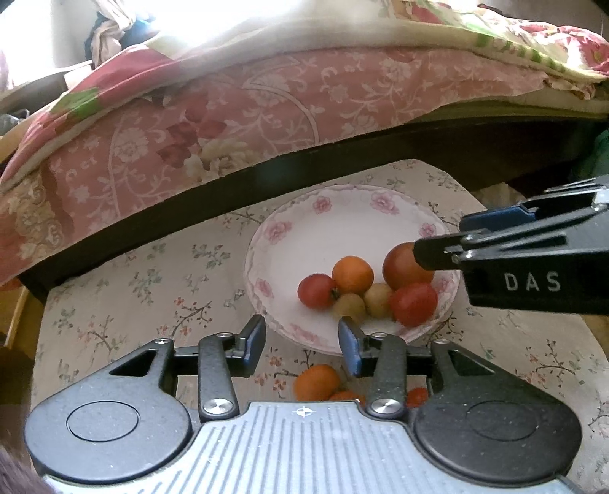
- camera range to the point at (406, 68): 11.4 inches
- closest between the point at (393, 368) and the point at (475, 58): the point at (393, 368)
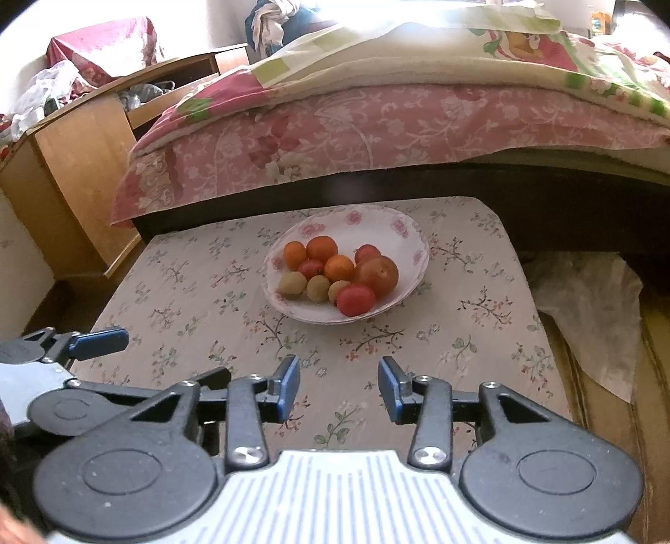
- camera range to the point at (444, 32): 13.8 inches
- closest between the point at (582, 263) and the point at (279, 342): the point at (279, 342)
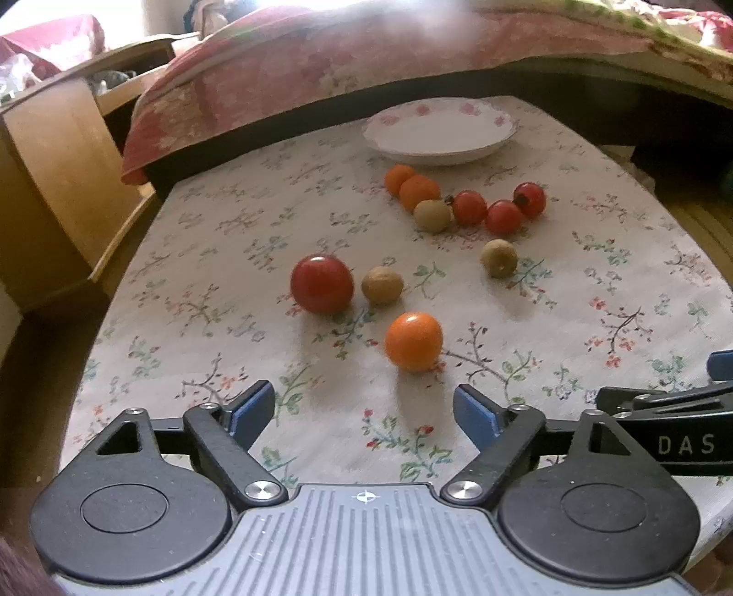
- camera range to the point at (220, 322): 10.0 inches
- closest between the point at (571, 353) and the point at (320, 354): the point at (571, 353)
